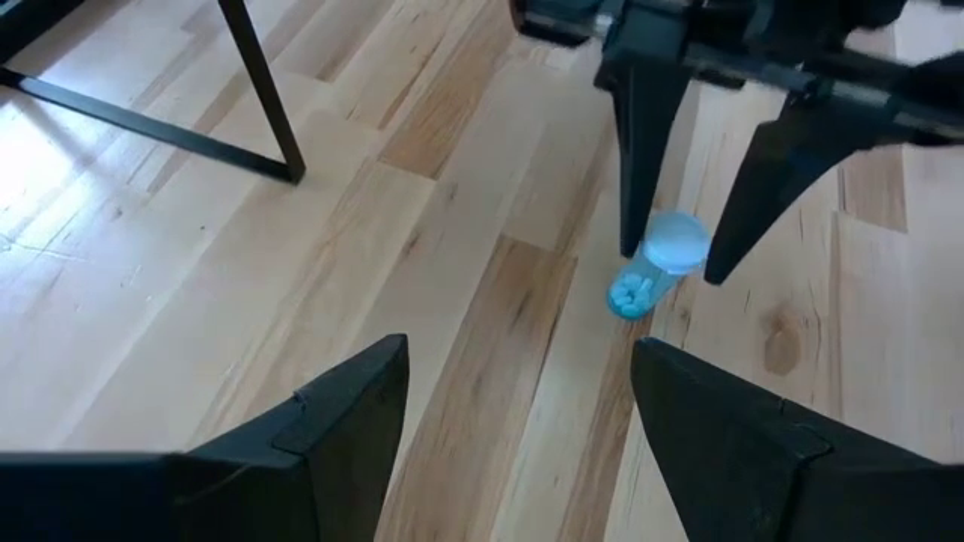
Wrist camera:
**Question:** What's the sideways correction so the jaws line up with the white cap @ (678, 235)? A rough figure will do.
**Answer:** It comes to 7 centimetres right.

**Question:** What is the remaining forward travel for the fingers to reach the white cap @ (678, 235)? A rough figure will do.
**Answer:** 9 centimetres more.

